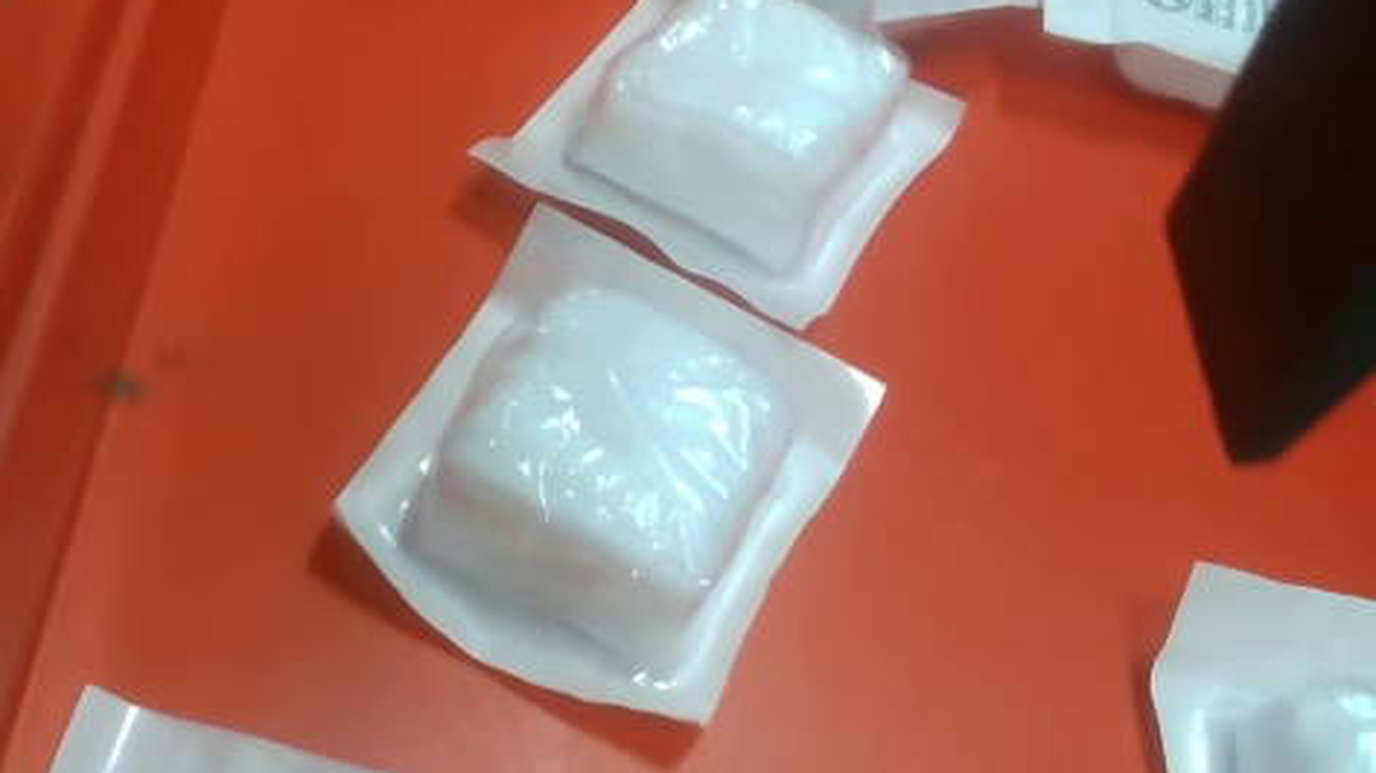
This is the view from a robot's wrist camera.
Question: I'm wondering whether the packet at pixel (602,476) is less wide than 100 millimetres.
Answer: Yep

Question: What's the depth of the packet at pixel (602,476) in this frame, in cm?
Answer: Looks like 27.9 centimetres.

